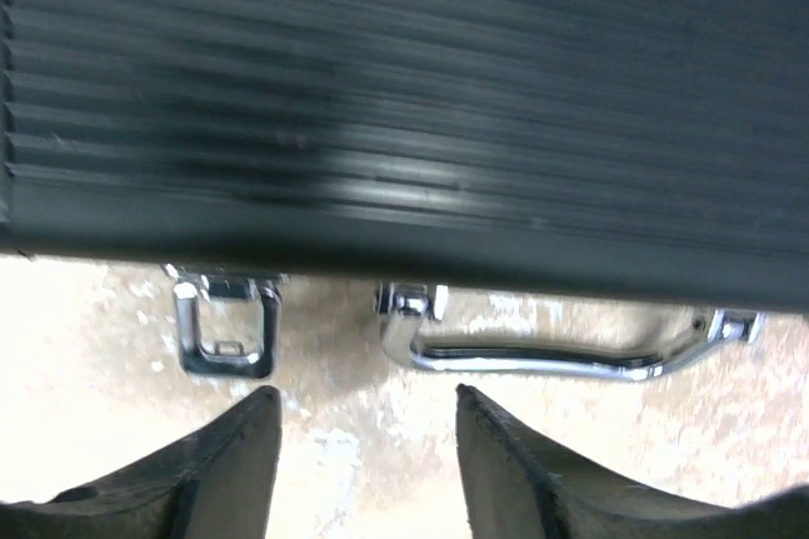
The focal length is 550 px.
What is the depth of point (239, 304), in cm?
17.0
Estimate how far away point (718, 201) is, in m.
0.119
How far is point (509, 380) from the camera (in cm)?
19.3
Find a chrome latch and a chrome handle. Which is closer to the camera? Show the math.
Chrome latch: pixel (220, 362), depth: about 13.9 cm
Chrome handle: pixel (725, 325), depth: about 16.6 cm
Depths: 13.9 < 16.6
Answer: chrome latch
